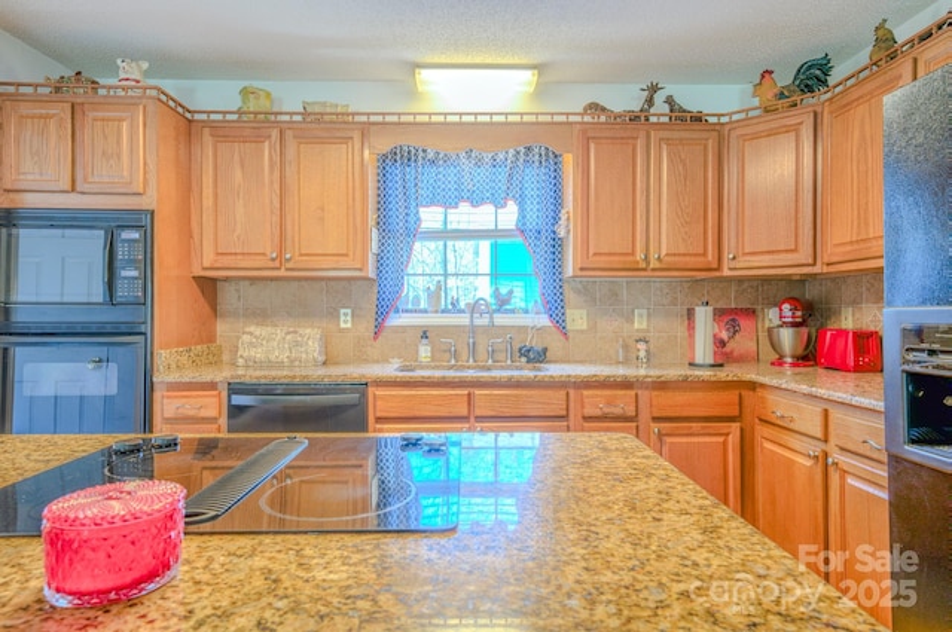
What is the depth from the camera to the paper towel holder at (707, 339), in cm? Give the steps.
Edge pixels: (704, 302), (707, 367)
Physical size across the view ≈ 35.5 cm
Apparent size = √((707 - 704)² + (367 - 302)²) = 65 px
Focal length ≈ 510 px
Depth = focal length × physical size / apparent size = 510 × 35.5 / 65 = 278.5 cm
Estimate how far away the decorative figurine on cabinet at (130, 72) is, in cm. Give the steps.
Edge pixels: (116, 64), (148, 64)
Physical size across the view ≈ 15.9 cm
Apparent size = 148 - 116 = 32 px
Depth = focal length × physical size / apparent size = 510 × 15.9 / 32 = 253.4 cm
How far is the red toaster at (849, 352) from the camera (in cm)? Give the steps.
Edge pixels: (816, 348), (882, 352)
Physical size across the view ≈ 31.0 cm
Apparent size = √((882 - 816)² + (352 - 348)²) = 66 px
Depth = focal length × physical size / apparent size = 510 × 31.0 / 66 = 239.5 cm
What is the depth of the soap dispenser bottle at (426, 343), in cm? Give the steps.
Edge pixels: (425, 329), (424, 362)
Physical size across the view ≈ 19.4 cm
Apparent size = √((425 - 424)² + (362 - 329)²) = 33 px
Depth = focal length × physical size / apparent size = 510 × 19.4 / 33 = 299.8 cm
